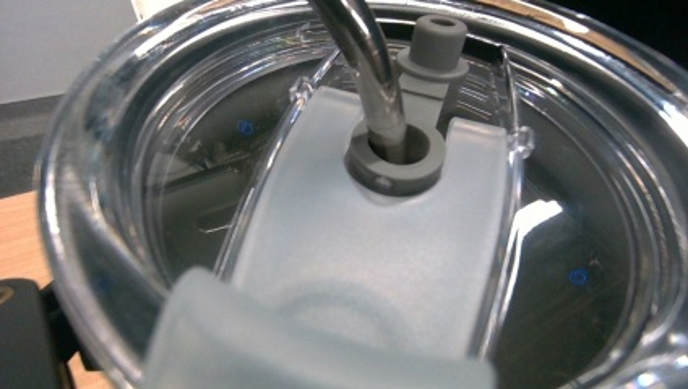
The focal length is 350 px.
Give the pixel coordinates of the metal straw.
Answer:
(369, 73)

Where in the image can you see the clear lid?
[568, 268]

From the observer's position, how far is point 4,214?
372mm
